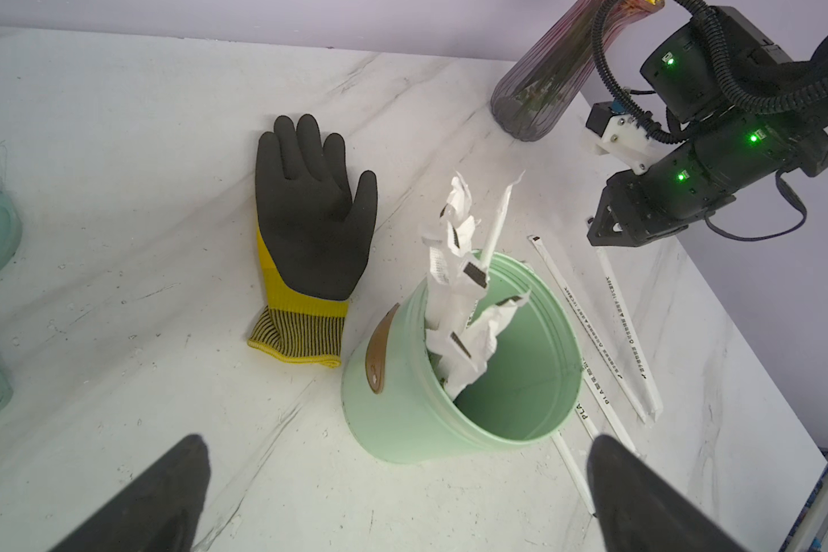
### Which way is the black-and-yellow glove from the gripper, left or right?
Left, no doubt.

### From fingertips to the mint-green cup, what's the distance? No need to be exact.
It's 0.14 metres.

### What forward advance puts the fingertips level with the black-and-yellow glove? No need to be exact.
Estimated 0.26 metres.

